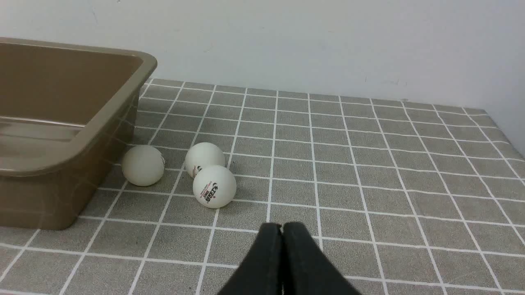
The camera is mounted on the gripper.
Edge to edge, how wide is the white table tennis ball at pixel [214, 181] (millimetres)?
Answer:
40 mm
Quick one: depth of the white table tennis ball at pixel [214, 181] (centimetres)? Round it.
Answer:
34 cm
